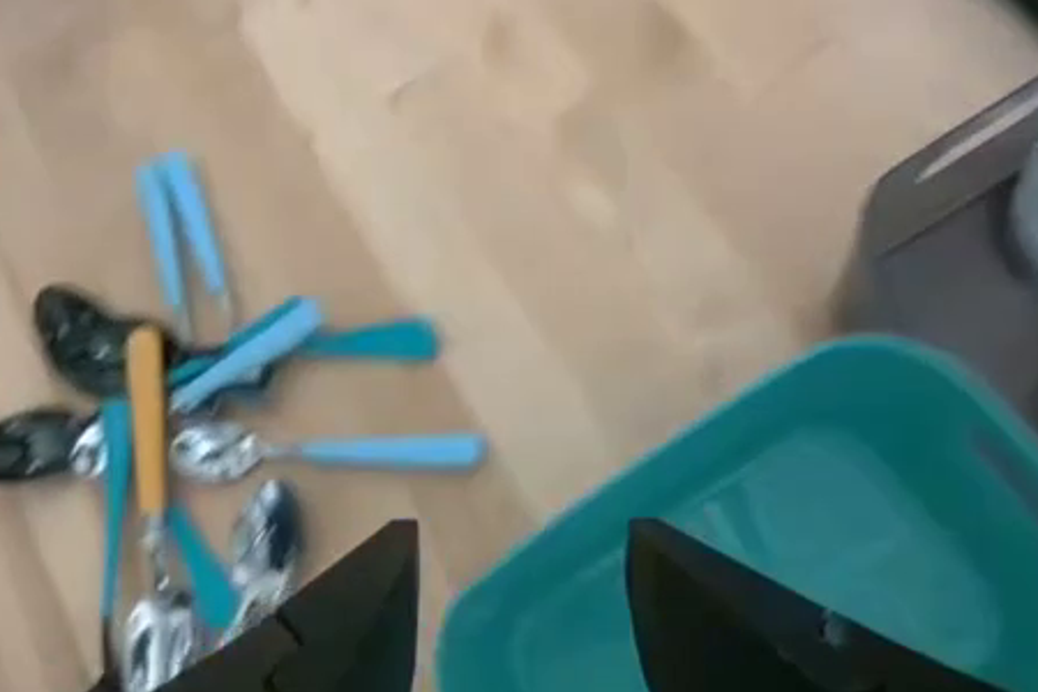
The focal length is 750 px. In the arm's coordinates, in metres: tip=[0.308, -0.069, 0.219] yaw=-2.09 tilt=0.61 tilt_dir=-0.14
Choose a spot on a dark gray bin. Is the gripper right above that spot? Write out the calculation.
Dark gray bin: pixel (967, 243)
Spot straight below the gripper: (608, 568)
Offset right in the picture ≈ 0.155 m
Offset up in the picture ≈ 0.134 m
Picture right, in the arm's axes = (cos(yaw), sin(yaw)) = (cos(-2.09), sin(-2.09)) = (-0.496, -0.868)
Picture up, in the arm's axes = (-sin(yaw), cos(yaw)) = (0.868, -0.496)
Move = offset right · picture right + offset up · picture up = 0.155 · (-0.496, -0.868) + 0.134 · (0.868, -0.496) = (0.039, -0.201) m
Goal = tip + move = (0.308, -0.069) + (0.039, -0.201) = (0.347, -0.270) m
Distance to move = √(0.039² + (-0.201)²) = 0.205 m
Lined up (within 0.02 m)? 0.205 ≥ 0.02, so no
